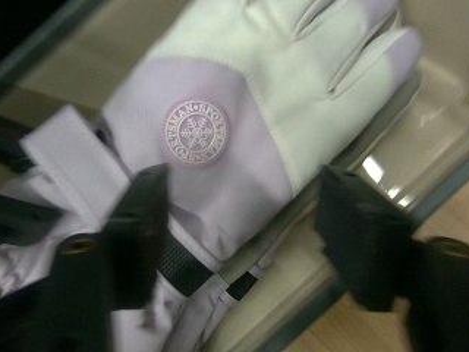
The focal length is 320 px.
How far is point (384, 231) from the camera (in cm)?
6.7
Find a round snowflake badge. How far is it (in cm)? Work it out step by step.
Location: (195, 125)
Edge pixels: (196, 100), (196, 165)
Size in pixels = 165 - 100 = 65 px
Real size: about 2.6 cm
Depth = focal length * real size / size in pixels = 320 * 2.6 / 65 = 12.8 cm
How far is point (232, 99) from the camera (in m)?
0.130
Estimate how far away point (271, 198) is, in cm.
12.6
